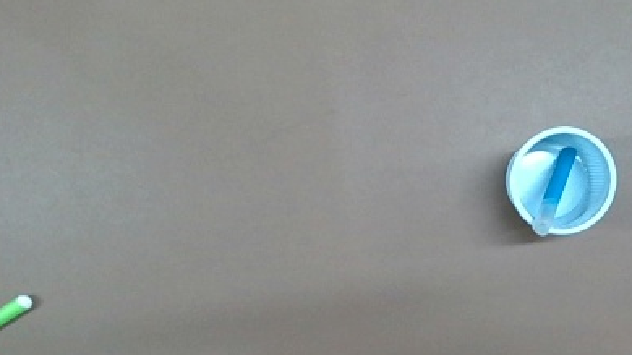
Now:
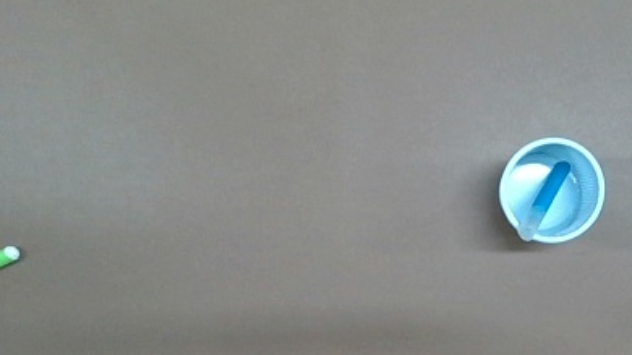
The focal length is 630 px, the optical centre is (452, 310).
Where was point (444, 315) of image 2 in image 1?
[464, 314]
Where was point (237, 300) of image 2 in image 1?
[254, 323]
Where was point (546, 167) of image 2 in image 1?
[552, 155]
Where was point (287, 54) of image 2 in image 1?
[275, 68]
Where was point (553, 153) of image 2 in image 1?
[558, 140]
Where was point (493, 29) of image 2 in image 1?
[482, 18]
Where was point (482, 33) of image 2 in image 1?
[471, 23]
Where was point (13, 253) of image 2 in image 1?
[26, 302]
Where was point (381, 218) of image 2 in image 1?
[389, 224]
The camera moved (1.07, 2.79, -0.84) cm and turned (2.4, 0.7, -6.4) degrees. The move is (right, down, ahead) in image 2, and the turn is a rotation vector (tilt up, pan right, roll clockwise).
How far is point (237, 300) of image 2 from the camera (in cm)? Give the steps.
Match in image 1: (254, 323)
Lens distortion: small
Corrected for the turn = (254, 323) rotated by (-2.4, -0.7, 6.4) degrees = (244, 327)
Disparity in y = 327 - 300 = 27 px
Pixels from centre = 327 - 310 = 17 px
Depth = (focal length · move down - pixels from centre · move ahead) / disparity = (630 · 2.79 - 17 · (-0.84)) / 27 = (1757.7 - (-14.28)) / 27 = 1771.98 / 27 = 65.6 cm
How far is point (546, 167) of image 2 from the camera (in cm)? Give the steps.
Match in image 1: (552, 155)
Lens distortion: small
Corrected for the turn = (552, 155) rotated by (-2.4, -0.7, 6.4) degrees = (558, 194)
Disparity in y = 194 - 167 = 27 px
Pixels from centre = 194 - 310 = -116 px
Depth = (focal length · move down - pixels from centre · move ahead) / disparity = (630 · 2.79 - (-116) · (-0.84)) / 27 = (1757.7 - 97.44) / 27 = 1660.26 / 27 = 61.5 cm
